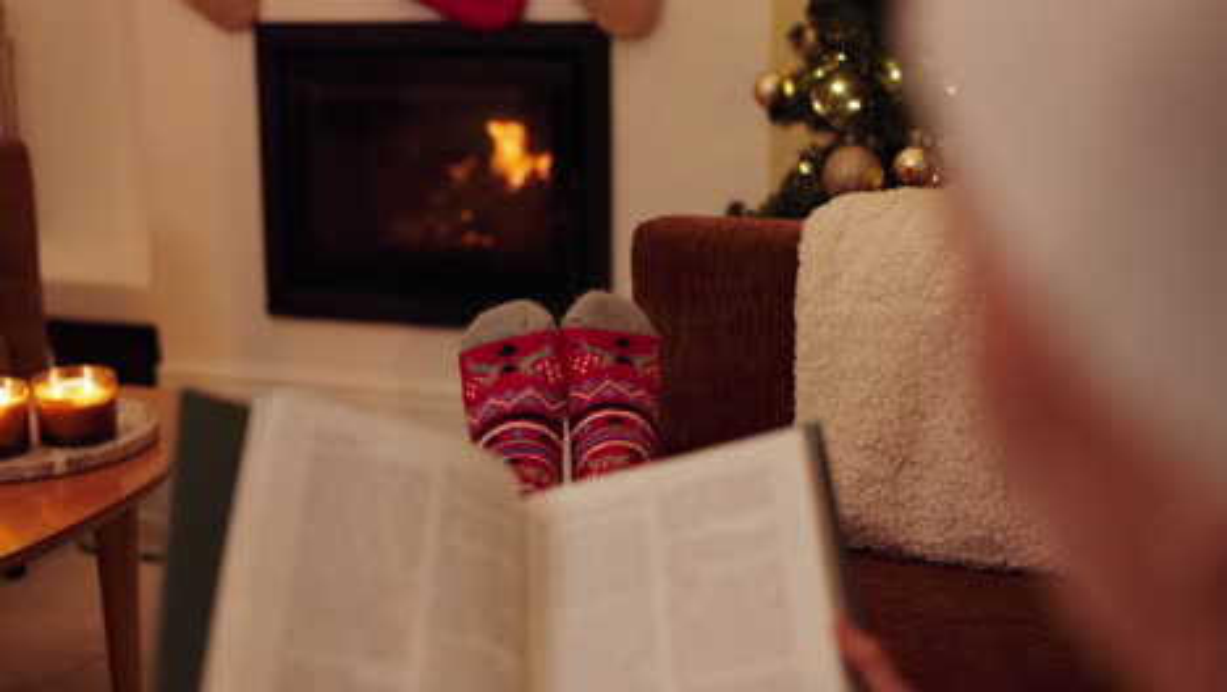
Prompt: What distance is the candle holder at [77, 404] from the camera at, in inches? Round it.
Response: 86

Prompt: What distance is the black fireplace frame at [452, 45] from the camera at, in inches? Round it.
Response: 141

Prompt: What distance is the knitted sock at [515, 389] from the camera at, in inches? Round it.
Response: 84

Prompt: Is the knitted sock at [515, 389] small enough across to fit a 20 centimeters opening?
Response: yes

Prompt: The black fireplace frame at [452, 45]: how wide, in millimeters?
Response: 665

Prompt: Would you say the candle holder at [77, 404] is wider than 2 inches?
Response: yes

